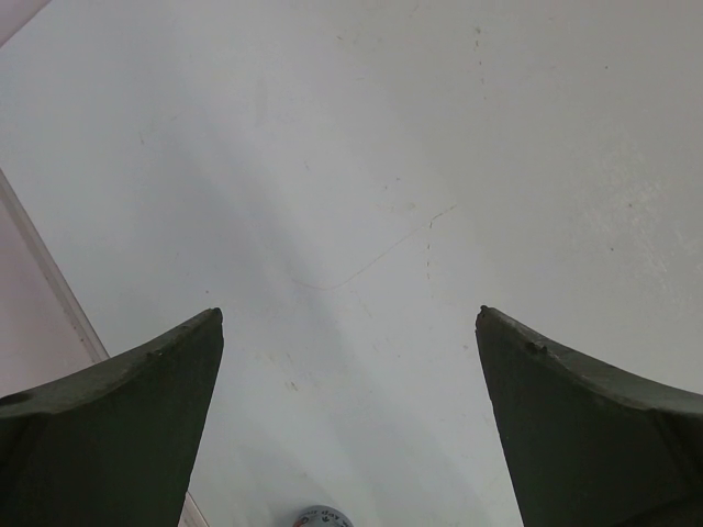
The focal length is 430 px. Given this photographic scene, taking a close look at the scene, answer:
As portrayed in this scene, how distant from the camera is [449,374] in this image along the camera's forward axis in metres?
0.394

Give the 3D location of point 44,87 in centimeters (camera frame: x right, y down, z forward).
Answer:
(-32.5, -18.8, 44.5)

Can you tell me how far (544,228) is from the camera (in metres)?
0.365

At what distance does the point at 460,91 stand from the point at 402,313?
0.660 feet

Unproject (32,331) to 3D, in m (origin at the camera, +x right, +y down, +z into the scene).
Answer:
(-0.359, 0.071, 0.472)

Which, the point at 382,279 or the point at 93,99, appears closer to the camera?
the point at 382,279

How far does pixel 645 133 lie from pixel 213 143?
37.8 cm

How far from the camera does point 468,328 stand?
1.267 feet

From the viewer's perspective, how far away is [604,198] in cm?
35.3

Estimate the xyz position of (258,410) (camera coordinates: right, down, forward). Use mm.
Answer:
(-98, 146, 435)

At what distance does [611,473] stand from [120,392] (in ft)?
0.298

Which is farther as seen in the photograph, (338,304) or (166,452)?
(338,304)

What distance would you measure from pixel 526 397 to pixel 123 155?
45.6cm

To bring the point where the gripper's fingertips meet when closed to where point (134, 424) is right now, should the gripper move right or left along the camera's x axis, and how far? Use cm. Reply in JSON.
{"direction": "left", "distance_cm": 4.4}

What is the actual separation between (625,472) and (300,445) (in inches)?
15.87

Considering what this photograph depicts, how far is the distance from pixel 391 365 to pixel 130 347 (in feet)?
0.922

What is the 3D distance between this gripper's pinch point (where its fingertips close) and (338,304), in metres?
0.259

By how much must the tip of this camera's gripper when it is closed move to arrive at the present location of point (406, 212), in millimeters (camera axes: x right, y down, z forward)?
(48, -67, 236)

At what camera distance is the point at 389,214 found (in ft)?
1.276

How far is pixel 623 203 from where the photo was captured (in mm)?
351

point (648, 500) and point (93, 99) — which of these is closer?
point (648, 500)

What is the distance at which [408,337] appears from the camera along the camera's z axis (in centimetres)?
39.8

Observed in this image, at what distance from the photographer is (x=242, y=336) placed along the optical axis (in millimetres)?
430

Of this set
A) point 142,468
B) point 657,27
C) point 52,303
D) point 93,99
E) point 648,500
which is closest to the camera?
point 648,500

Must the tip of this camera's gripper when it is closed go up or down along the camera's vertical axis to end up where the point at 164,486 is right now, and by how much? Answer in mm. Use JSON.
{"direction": "down", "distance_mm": 35}

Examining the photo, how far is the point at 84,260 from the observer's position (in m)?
0.457

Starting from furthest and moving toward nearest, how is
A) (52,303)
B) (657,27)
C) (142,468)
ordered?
(52,303)
(657,27)
(142,468)
